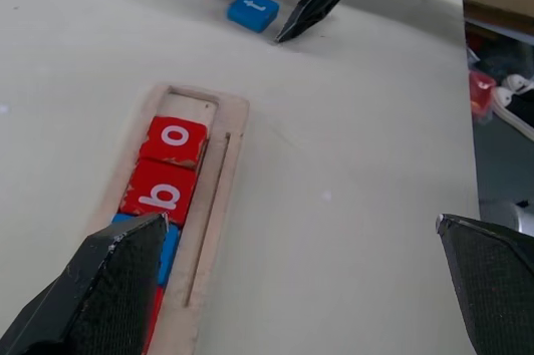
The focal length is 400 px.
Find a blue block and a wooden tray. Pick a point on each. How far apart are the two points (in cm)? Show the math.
Blue block: at (254, 11), depth ≈ 29.2 cm
Wooden tray: at (219, 111), depth ≈ 24.2 cm
Difference in the image plane ≈ 8.8 cm
Depth difference = 29.2 − 24.2 = 5.0 cm
Straight-line distance = √(difference in the image plane² + depth difference²) = √(8.8² + 5.0²) = 10.1 cm
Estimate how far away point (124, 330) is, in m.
0.07
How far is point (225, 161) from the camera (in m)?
0.22
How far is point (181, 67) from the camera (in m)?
0.26
